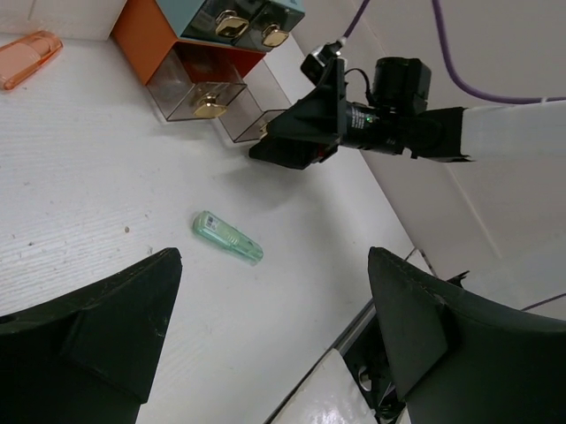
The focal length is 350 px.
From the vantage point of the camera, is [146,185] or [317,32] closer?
[146,185]

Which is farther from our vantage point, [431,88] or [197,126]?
[431,88]

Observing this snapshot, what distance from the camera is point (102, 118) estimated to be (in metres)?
0.327

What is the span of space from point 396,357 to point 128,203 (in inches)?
10.60

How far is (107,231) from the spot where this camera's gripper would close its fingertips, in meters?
0.193

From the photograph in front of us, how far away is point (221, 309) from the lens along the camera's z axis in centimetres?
32.6

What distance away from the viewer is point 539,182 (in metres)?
0.602

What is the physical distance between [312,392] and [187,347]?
0.150 metres

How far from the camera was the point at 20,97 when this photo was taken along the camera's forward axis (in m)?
0.280

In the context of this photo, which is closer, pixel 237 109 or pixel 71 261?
pixel 71 261

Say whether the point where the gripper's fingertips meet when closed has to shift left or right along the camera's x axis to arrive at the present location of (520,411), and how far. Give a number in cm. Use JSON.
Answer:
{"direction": "right", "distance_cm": 4.6}

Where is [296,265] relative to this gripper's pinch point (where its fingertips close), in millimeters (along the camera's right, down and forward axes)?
(20, 44, 283)

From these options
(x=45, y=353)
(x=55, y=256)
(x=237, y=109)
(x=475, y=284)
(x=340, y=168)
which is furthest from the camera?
(x=340, y=168)

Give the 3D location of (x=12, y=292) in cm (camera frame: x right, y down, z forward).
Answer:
(-17.6, 4.9, 22.1)

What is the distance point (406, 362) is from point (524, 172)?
0.652m

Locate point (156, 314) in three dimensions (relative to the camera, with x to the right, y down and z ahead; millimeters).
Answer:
(-46, 34, 121)

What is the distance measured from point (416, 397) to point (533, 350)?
5.5 centimetres

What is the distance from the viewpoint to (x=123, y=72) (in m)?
0.371

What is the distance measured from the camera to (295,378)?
0.353 metres

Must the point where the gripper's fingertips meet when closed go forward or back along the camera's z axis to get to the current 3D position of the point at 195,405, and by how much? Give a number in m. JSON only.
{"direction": "forward", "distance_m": 0.121}

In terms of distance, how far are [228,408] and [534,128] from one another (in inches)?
15.63

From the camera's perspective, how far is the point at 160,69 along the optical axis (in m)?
0.365

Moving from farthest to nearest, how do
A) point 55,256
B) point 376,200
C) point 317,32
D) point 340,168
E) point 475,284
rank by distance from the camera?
point 317,32 → point 376,200 → point 340,168 → point 475,284 → point 55,256

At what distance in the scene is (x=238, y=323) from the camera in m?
0.333

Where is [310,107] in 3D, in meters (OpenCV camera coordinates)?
(0.029, -0.124, 0.390)

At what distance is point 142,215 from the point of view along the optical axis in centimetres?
31.2
